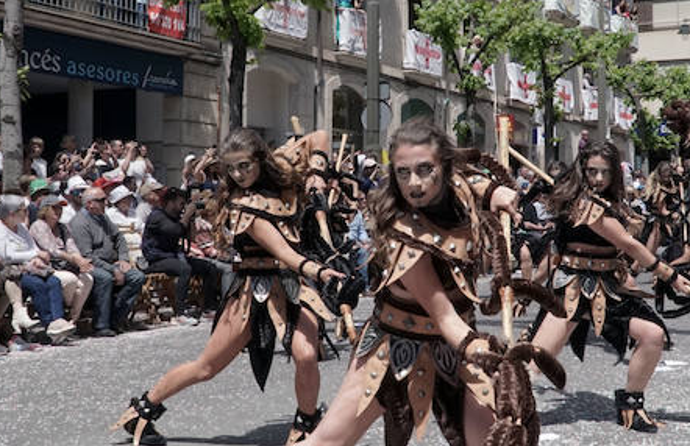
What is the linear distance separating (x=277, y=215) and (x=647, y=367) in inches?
97.7

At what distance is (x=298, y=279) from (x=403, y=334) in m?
2.18

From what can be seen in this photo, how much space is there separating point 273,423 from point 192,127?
16823 mm

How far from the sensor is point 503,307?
379 centimetres

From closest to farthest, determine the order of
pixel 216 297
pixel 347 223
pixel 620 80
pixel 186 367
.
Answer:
pixel 186 367 → pixel 347 223 → pixel 216 297 → pixel 620 80

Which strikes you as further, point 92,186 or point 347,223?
point 92,186

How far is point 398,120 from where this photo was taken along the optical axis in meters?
29.0

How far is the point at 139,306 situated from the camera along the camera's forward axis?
479 inches

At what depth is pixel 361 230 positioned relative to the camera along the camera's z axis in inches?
600

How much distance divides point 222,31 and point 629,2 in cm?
2993

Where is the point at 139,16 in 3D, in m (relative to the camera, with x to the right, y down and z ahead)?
(-4.12, -4.14, 21.09)

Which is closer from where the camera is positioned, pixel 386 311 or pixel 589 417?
pixel 386 311

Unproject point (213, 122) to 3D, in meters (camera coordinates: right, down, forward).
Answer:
(-2.96, -2.25, 23.52)

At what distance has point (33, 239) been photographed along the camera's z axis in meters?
11.0

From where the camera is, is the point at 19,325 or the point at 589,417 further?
the point at 19,325

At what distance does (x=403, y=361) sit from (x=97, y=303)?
8067 millimetres

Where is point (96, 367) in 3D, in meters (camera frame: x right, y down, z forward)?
(-2.18, 1.27, 9.17)

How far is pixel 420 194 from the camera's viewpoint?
372 cm

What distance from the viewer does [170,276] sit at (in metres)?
12.4

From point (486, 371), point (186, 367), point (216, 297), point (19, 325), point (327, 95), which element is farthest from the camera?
point (327, 95)

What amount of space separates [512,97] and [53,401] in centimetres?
2855

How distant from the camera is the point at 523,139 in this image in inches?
1463

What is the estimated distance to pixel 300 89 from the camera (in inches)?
1022
